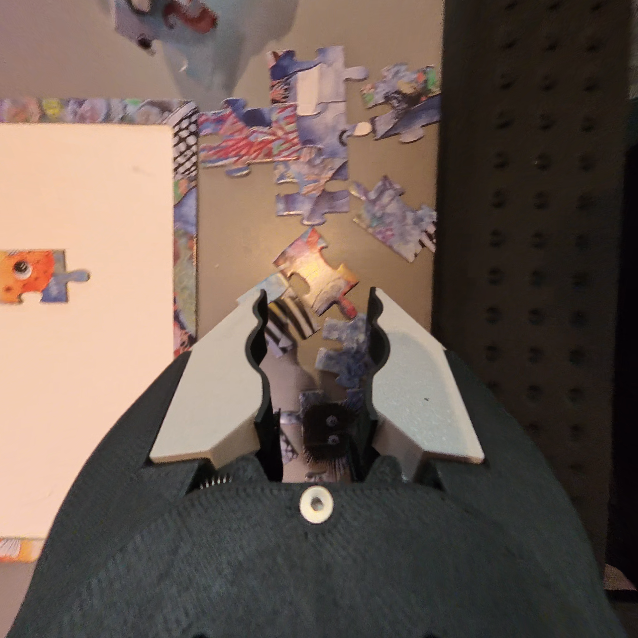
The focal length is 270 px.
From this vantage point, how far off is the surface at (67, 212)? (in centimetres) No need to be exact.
17
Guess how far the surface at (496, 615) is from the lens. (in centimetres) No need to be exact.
4
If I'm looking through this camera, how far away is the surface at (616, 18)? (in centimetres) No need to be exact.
15
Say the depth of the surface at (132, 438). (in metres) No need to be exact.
0.06
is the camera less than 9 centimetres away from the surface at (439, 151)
no
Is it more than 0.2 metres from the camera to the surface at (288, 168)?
no
